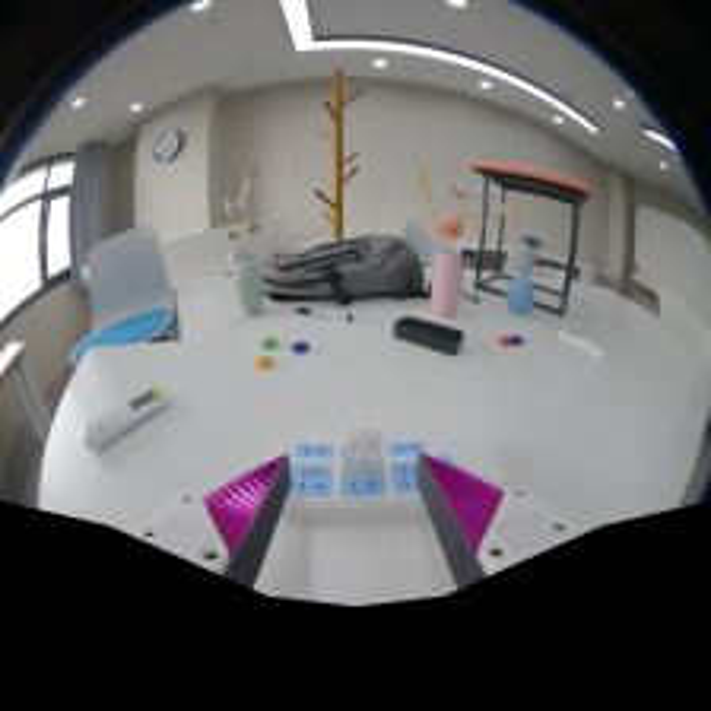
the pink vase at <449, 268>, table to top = 148 mm
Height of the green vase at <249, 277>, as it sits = 136 mm
